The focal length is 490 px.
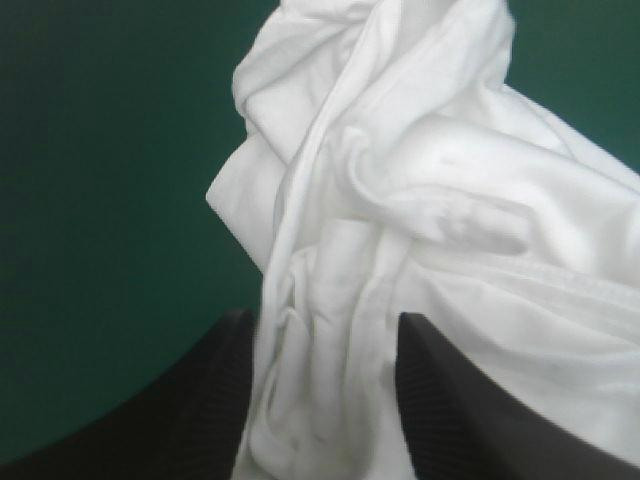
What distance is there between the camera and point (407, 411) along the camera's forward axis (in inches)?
4.30

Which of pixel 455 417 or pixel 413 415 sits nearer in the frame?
pixel 455 417

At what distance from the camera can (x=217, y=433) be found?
0.293 feet

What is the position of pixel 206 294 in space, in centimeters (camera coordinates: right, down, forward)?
(-5.8, 4.0, 25.6)

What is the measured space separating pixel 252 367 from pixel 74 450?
0.059 meters

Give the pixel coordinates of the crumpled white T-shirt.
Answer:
(430,199)

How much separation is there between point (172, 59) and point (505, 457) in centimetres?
30.6

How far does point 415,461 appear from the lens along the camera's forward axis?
10.3 cm

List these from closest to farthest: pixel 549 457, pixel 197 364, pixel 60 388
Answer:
pixel 549 457 < pixel 197 364 < pixel 60 388

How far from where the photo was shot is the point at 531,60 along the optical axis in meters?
0.195

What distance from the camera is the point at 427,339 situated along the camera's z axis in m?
0.102

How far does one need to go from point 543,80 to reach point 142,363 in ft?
0.774

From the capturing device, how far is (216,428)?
0.290 feet

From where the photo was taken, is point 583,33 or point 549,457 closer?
point 549,457

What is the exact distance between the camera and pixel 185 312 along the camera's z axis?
0.855ft

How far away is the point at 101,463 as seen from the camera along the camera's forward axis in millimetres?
61

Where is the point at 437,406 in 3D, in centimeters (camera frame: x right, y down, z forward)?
(2.1, 3.3, 8.7)
